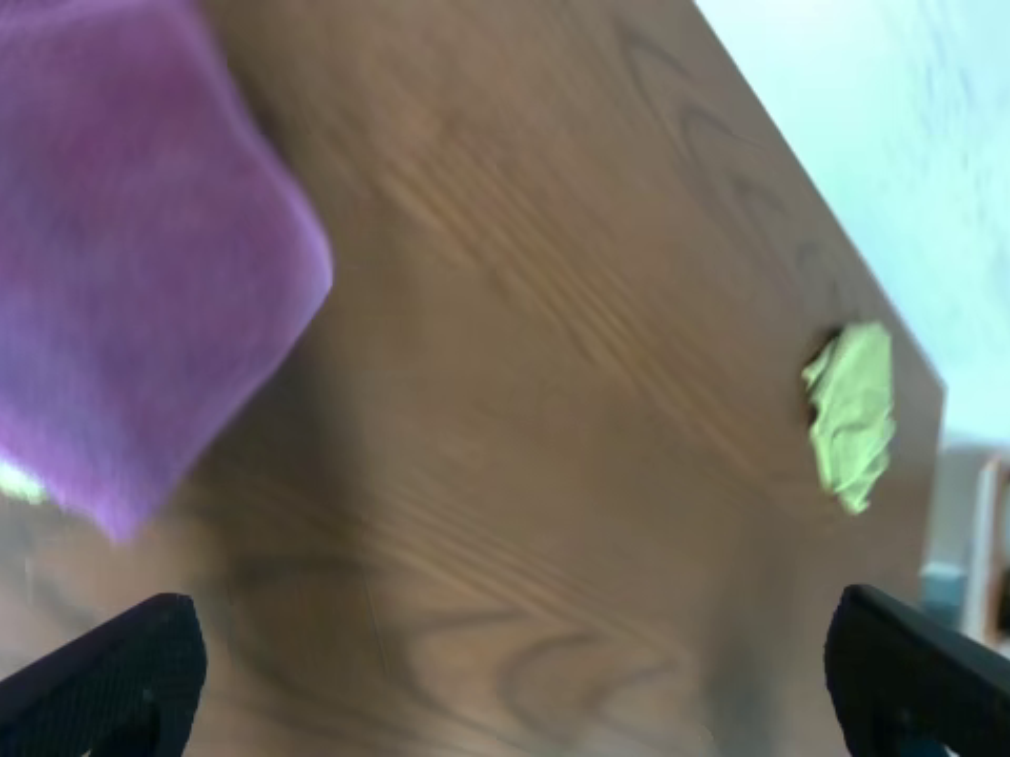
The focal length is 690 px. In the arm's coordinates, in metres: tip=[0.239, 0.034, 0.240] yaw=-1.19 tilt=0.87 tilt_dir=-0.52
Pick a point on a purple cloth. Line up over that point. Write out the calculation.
Purple cloth: pixel (78, 274)
Where the gripper would land: (139, 496)
Offset right in the image ≈ -0.023 m
Offset up in the image ≈ 0.065 m
Image right, in the arm's axes = (cos(yaw), sin(yaw)) = (cos(-1.19), sin(-1.19)) = (0.372, -0.928)
Image up, in the arm's axes = (-sin(yaw), cos(yaw)) = (0.928, 0.372)
Move = offset right · image right + offset up · image up = -0.023 · (0.372, -0.928) + 0.065 · (0.928, 0.372) = (0.052, 0.046) m
New position = tip + move = (0.239, 0.034) + (0.052, 0.046) = (0.291, 0.080) m
Distance to move = √(0.052² + 0.046²) = 0.069 m
Already lined up (within 0.02 m)? 0.069 ≥ 0.02, so no
